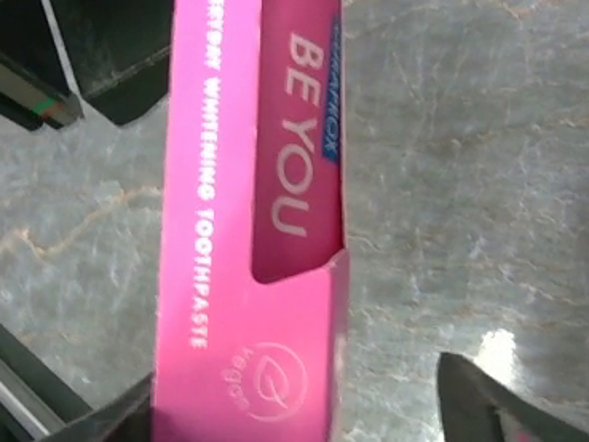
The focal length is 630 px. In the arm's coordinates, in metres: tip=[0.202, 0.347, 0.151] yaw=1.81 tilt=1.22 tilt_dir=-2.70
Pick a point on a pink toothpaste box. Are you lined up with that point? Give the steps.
Pink toothpaste box: pixel (252, 265)
Where the gripper would land, going straight down: (317, 370)
Gap right in the picture ≈ 0.010 m (measured in the arm's xy plane; from this camera angle, the point appears left of the landing spot)
Gap up in the picture ≈ 0.013 m
Picture right, in the arm's axes = (cos(yaw), sin(yaw)) = (cos(1.81), sin(1.81)) = (-0.237, 0.972)
Picture up, in the arm's axes = (-sin(yaw), cos(yaw)) = (-0.972, -0.237)
Move = gap right × picture right + gap up × picture up = 0.010 × (-0.237, 0.972) + 0.013 × (-0.972, -0.237) = (-0.015, 0.007) m
Target = tip + move = (0.202, 0.347) + (-0.015, 0.007) = (0.187, 0.354) m
Distance to move = √((-0.015)² + 0.007²) = 0.017 m
Lined up (within 0.02 m)? 0.017 < 0.02, so yes
